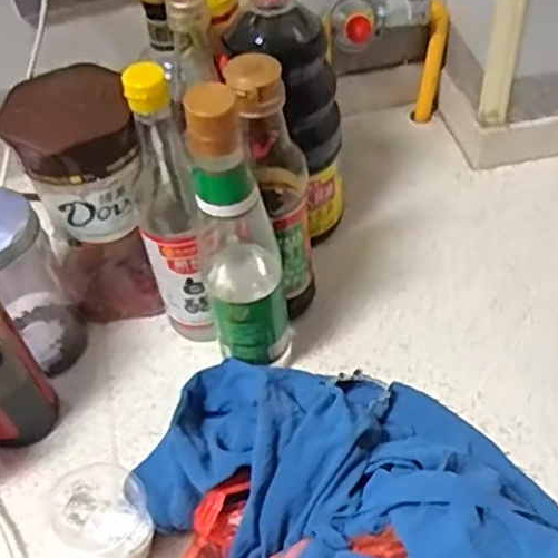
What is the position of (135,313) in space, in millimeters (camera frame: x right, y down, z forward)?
(-133, 33, 696)

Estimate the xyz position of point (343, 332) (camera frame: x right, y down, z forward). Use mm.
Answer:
(59, 49, 670)

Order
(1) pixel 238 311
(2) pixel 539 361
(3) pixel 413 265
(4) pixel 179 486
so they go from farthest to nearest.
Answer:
(3) pixel 413 265 → (2) pixel 539 361 → (1) pixel 238 311 → (4) pixel 179 486

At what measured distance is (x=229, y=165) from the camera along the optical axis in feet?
1.618

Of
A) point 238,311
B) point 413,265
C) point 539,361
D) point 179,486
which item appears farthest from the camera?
point 413,265

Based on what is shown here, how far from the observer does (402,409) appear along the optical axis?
602 mm

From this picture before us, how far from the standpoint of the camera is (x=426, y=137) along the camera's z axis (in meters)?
0.863

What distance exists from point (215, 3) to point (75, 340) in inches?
12.42

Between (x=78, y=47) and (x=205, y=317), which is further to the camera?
(x=78, y=47)

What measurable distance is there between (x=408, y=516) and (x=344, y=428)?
0.281 ft

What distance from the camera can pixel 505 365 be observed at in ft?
2.069

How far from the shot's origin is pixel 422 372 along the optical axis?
25.03 inches

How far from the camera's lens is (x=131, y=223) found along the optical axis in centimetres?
63.2

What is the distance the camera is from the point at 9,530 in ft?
1.857

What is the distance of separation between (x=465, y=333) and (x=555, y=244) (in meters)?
0.150

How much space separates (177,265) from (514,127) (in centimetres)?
39.9

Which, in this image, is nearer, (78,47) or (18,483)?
(18,483)

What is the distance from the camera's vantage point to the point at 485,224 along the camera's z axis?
0.744m

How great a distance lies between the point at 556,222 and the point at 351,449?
0.381m

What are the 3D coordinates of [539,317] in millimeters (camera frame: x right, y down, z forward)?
(238, 36, 662)

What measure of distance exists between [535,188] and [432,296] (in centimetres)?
19.5

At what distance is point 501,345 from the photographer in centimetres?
64.5

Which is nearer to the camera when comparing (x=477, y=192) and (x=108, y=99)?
(x=108, y=99)
